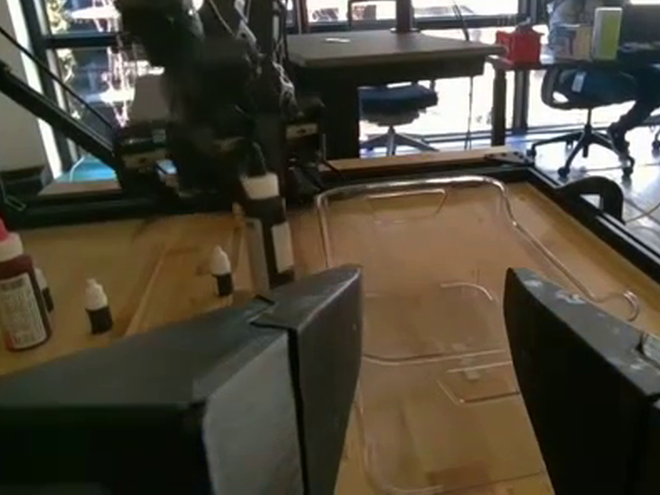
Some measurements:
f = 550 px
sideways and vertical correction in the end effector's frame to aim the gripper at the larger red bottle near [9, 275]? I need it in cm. left 31.3, down 15.3
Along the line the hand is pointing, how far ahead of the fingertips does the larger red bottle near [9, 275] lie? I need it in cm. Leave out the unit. 28.2
